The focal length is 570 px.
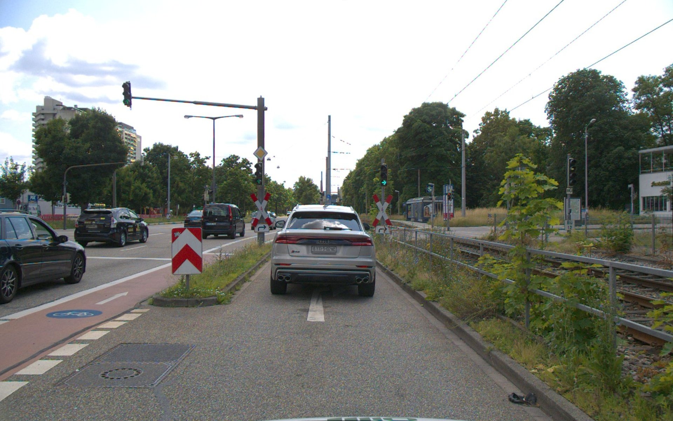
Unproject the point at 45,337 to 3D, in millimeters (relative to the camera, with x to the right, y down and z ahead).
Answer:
(-3469, 1451, 6625)

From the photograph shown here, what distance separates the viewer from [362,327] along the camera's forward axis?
763 cm

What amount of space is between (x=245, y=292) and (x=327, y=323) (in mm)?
3372

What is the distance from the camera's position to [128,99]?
2160 centimetres

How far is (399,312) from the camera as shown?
894 centimetres

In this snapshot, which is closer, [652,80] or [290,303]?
[290,303]

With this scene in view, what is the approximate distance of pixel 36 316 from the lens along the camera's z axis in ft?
26.0

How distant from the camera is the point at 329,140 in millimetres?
57417

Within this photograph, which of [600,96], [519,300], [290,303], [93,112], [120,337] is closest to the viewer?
[120,337]

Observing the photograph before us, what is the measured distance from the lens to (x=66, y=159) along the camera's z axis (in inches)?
2224

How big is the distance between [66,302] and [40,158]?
2147 inches

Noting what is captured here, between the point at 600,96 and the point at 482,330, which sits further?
the point at 600,96

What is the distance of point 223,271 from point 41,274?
332 cm

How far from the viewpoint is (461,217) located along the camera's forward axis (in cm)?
5241

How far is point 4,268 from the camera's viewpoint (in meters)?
9.10

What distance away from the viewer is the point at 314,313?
872 cm

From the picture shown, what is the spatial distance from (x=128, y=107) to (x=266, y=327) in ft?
54.4

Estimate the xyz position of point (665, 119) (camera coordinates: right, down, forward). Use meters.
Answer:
(40.58, -10.49, 70.89)

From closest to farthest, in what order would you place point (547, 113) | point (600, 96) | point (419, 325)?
point (419, 325)
point (600, 96)
point (547, 113)

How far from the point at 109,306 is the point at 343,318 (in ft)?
12.3

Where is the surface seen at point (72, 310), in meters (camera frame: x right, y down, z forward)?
(-4.08, 1.48, 8.55)

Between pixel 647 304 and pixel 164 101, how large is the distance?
1821 centimetres

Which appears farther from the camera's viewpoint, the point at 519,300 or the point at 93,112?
the point at 93,112
